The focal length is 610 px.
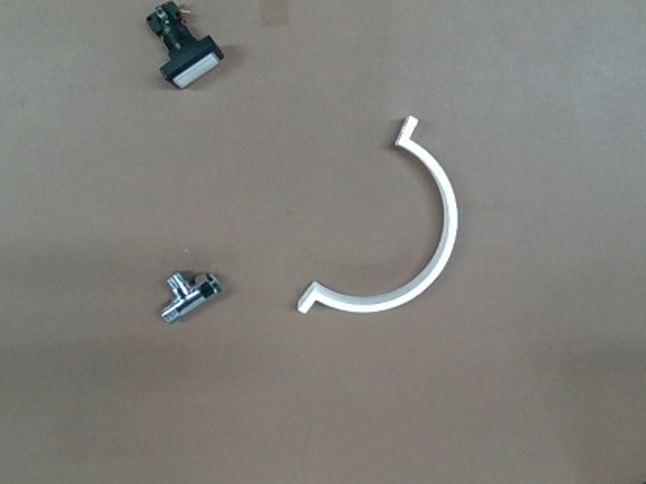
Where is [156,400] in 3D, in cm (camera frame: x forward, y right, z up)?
(57.4, -16.2, -15.4)

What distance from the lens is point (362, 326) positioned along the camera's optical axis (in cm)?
56.5

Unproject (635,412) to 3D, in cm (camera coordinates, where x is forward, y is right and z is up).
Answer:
(58.1, 29.8, -16.4)

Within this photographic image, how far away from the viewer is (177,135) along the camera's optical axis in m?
0.536

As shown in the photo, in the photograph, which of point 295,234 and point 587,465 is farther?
point 587,465

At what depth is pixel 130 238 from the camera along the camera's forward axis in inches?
21.64

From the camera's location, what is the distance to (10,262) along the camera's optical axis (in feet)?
1.808

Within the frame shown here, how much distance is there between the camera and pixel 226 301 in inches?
22.03

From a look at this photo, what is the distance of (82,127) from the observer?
534 millimetres

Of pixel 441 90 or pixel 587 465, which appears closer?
pixel 441 90

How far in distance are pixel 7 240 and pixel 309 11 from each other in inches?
13.41

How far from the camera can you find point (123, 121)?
0.534 metres

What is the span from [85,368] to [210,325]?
132 millimetres

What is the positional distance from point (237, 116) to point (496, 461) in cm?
40.9

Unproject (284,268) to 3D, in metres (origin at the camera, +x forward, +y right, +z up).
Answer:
(0.556, -0.036, -0.025)

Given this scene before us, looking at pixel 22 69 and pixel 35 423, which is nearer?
pixel 22 69

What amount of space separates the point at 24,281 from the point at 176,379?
17.0 cm

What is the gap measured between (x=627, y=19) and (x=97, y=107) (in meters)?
0.456

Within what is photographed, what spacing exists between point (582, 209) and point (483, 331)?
139mm

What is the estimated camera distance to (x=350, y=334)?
566 millimetres

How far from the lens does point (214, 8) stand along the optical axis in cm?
52.1
